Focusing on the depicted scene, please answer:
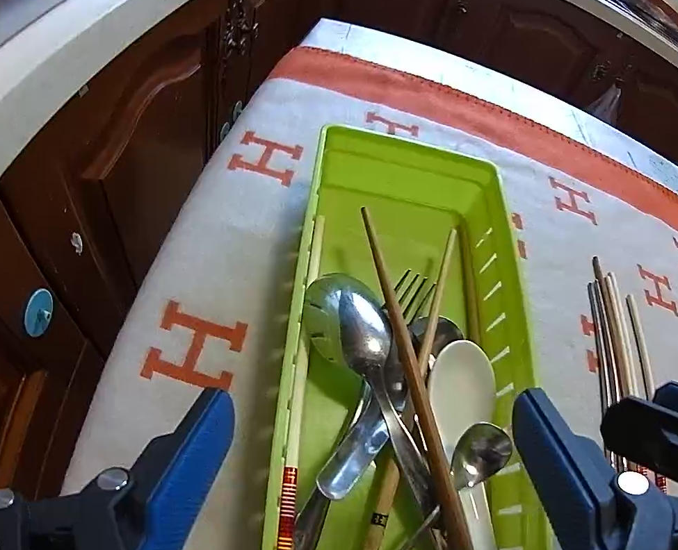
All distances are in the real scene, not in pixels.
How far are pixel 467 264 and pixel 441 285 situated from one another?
4.6 centimetres

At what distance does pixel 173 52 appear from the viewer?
36.7 cm

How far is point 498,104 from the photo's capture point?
41.6 cm

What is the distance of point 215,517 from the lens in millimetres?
163

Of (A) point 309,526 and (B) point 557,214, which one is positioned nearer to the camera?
(A) point 309,526

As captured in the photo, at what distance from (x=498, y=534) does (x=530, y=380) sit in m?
0.08

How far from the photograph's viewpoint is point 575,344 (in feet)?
0.83

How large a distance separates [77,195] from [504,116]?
40.5 cm

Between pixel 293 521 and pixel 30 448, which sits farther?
pixel 30 448

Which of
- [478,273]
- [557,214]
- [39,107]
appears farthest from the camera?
[557,214]

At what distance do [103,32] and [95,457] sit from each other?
0.25 metres

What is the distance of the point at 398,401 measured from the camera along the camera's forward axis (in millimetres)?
187

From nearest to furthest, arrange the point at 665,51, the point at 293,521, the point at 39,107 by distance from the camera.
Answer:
the point at 293,521, the point at 39,107, the point at 665,51

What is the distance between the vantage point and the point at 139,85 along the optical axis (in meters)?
0.33

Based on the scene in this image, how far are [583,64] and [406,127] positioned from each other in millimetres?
754

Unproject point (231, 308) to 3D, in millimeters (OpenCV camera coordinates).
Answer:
(-58, 18, 223)

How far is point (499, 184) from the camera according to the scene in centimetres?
25.4

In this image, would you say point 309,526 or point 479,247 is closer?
point 309,526

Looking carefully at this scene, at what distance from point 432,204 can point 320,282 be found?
0.363ft

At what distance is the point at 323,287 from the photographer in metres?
0.22

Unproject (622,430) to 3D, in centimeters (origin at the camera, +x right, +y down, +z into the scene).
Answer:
(8.8, 4.9, 10.5)

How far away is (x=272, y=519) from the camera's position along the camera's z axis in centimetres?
13.0

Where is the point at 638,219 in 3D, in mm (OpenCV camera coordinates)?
(305, -59, 357)
